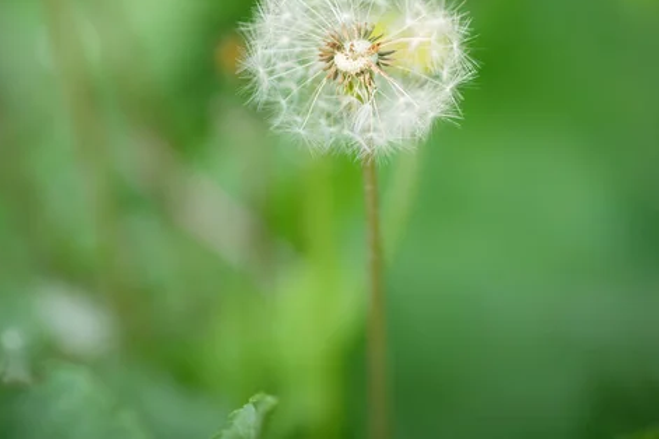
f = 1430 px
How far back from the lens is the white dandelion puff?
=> 11.4 inches.
